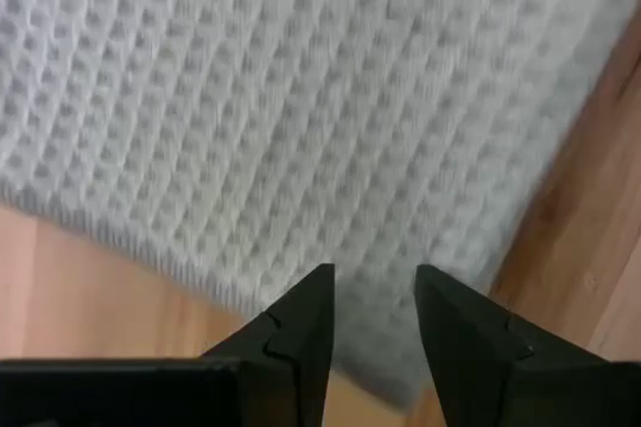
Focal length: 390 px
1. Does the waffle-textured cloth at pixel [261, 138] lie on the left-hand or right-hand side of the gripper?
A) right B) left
B
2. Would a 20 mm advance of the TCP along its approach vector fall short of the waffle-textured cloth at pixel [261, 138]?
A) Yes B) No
B
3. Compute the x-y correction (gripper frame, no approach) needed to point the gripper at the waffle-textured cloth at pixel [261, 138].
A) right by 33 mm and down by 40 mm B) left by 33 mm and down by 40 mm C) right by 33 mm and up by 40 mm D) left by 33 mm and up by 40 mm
D
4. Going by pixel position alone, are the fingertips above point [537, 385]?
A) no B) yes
B
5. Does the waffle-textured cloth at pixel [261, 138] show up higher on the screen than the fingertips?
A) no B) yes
B
